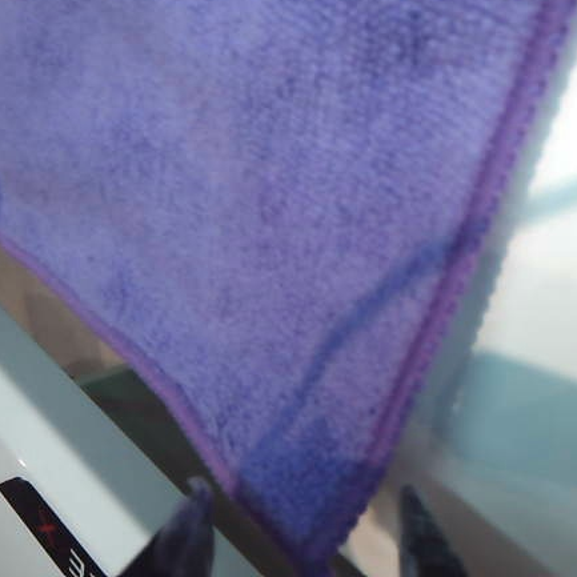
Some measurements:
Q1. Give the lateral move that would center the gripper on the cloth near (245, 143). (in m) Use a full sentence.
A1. Measured left/right from the fingertips, the cloth near (245, 143) sits 0.014 m to the left.

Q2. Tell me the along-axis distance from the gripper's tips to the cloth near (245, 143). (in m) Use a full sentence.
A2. Counting only the direction the gripper points, the cloth near (245, 143) is ahead of the jaw tips by 0.043 m.

